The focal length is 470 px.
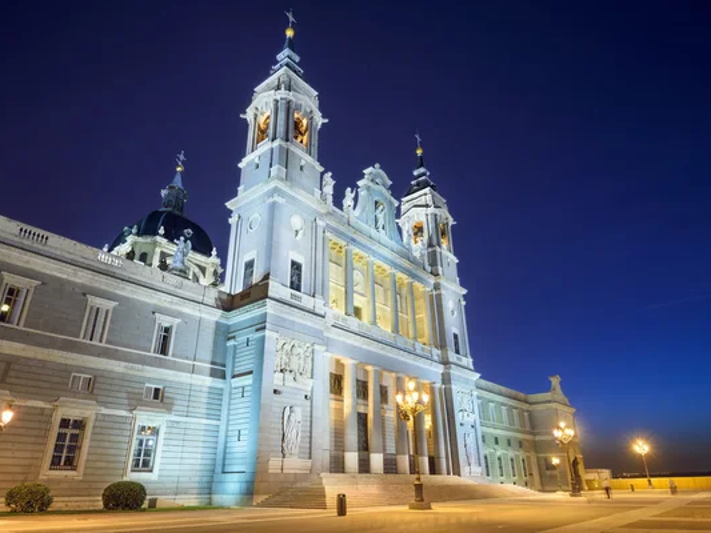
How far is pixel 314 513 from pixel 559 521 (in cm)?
912

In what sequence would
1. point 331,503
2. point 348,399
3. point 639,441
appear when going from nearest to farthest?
point 331,503
point 348,399
point 639,441

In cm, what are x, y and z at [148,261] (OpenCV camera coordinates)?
(-2447, -57, 5526)

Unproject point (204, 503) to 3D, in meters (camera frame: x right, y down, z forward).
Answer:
(-7.68, 12.05, 23.87)

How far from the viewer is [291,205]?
31783 mm

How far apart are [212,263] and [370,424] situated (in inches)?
1395

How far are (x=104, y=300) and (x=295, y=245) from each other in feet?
40.0

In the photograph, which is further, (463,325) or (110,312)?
(463,325)

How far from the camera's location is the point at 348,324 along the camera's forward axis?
33.3m

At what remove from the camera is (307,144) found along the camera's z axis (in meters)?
36.4

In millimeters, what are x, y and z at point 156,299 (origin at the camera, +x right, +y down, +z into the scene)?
(-10752, 1760, 25264)

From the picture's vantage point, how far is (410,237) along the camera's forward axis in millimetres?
46976

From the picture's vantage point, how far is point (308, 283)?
31.1 m

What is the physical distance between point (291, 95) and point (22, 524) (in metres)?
30.5

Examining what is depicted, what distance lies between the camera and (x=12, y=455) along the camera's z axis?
61.4 feet

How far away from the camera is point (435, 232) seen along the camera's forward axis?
49.2 meters

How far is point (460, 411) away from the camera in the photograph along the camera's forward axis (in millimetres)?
41047

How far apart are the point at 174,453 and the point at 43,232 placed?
1255cm

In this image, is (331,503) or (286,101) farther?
(286,101)

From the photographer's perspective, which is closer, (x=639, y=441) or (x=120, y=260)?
(x=120, y=260)

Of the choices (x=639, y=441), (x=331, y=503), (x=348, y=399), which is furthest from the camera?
(x=639, y=441)

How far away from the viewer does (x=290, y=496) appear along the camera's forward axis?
74.4 feet

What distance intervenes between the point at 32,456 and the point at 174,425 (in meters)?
6.34
